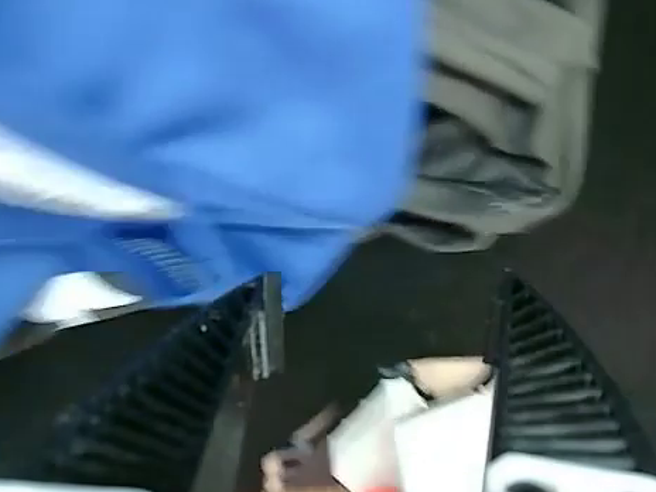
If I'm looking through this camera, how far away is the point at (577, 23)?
16.5 cm
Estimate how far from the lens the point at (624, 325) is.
22.6 cm
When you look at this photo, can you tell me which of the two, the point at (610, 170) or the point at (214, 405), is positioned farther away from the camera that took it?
the point at (610, 170)
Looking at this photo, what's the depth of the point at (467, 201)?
19.5 cm
